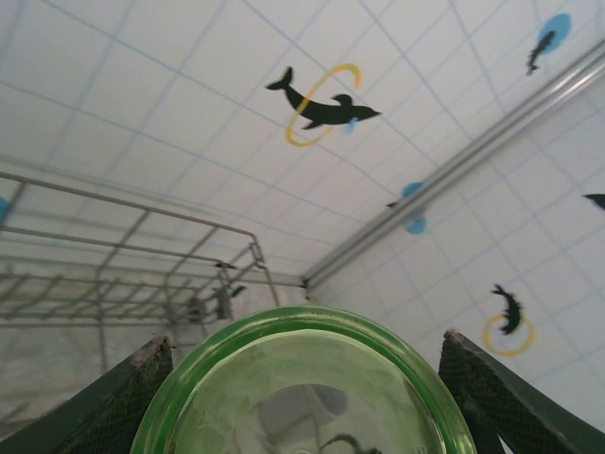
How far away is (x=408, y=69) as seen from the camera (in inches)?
18.59

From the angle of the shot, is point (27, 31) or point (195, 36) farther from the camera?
point (195, 36)

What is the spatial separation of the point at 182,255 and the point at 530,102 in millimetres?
631

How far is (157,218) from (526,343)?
0.607 m

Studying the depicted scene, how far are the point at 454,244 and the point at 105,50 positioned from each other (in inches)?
24.39

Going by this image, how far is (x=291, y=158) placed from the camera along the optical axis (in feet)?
1.728

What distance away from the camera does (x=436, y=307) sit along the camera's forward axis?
2.279 ft

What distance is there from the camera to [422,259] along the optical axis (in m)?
0.727

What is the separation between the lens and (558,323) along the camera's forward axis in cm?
57.4

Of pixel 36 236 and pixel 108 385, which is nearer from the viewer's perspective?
pixel 108 385

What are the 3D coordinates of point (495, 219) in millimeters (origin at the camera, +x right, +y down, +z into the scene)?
(346, -16, 655)

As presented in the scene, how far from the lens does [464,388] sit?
0.081m

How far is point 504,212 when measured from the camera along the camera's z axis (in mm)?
648

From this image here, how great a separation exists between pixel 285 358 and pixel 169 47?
0.339 m

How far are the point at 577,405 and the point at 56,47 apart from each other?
774 millimetres

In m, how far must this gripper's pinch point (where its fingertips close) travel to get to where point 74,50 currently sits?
0.343

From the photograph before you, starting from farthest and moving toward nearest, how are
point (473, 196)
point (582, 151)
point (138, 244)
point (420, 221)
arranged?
point (420, 221)
point (473, 196)
point (582, 151)
point (138, 244)

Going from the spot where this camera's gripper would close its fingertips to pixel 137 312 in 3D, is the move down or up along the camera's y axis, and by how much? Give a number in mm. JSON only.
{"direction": "down", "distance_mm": 78}

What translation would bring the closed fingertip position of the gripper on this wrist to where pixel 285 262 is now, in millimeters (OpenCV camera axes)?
(-36, 38, 686)

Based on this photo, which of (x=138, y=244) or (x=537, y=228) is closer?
(x=138, y=244)

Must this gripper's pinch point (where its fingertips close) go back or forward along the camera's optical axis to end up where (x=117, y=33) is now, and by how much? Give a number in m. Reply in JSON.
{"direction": "forward", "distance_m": 0.218}

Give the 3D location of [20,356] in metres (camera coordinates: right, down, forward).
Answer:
(-0.281, 0.127, 0.366)

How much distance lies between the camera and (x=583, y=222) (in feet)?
1.882

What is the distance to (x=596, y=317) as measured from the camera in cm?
54.5

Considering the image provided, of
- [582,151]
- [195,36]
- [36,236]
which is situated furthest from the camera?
[582,151]

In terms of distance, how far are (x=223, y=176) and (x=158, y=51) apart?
0.192 m

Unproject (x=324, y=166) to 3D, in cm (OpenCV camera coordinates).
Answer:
(3.6, -9.5, 57.1)
